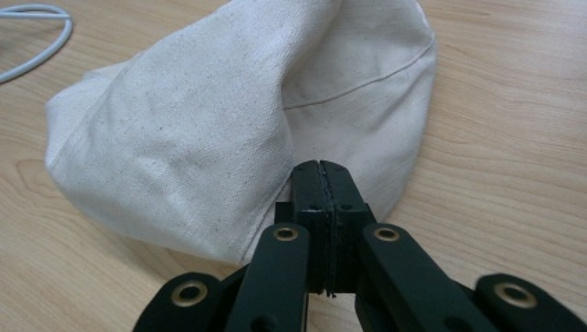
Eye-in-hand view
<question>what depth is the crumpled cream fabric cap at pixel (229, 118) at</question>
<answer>It's about 9.3 centimeters away.</answer>
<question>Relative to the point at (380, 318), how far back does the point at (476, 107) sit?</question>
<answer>About 13.6 centimeters.</answer>
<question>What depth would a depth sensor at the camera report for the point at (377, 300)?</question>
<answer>Its depth is about 6.6 centimeters.</answer>
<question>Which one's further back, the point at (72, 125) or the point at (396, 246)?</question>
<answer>It would be the point at (72, 125).</answer>
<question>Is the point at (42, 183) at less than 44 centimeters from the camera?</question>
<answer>Yes</answer>
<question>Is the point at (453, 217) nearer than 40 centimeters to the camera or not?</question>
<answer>Yes</answer>
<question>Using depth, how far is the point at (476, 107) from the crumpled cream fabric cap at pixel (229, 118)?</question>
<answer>About 17.9 centimeters, straight-line.</answer>
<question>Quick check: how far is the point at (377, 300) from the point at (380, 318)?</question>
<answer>It's about 0.4 centimeters.</answer>
